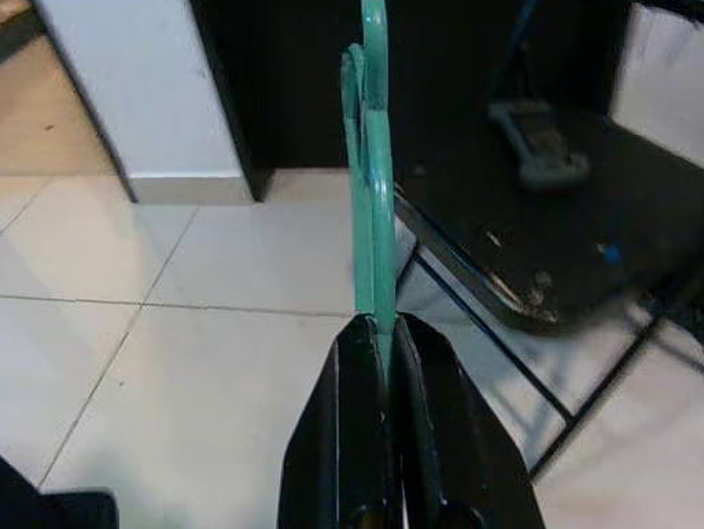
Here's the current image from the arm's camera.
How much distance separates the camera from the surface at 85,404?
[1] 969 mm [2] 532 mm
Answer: [1] 969 mm
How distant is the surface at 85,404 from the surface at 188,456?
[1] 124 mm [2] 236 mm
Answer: [2] 236 mm
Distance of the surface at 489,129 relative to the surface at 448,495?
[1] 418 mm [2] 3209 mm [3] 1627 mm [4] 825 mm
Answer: [4] 825 mm
